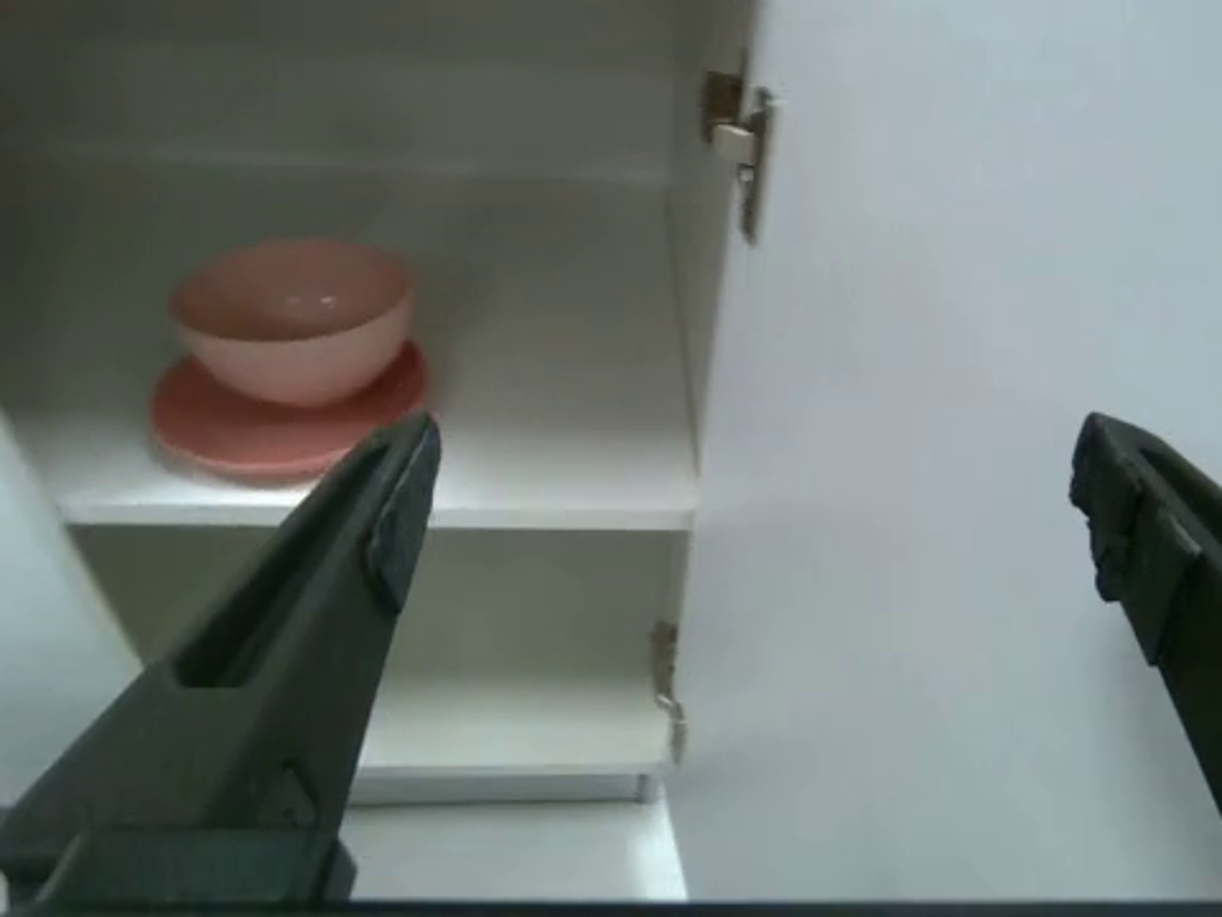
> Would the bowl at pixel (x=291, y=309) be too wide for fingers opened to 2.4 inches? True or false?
True.
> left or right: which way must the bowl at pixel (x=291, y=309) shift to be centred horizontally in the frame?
Right.
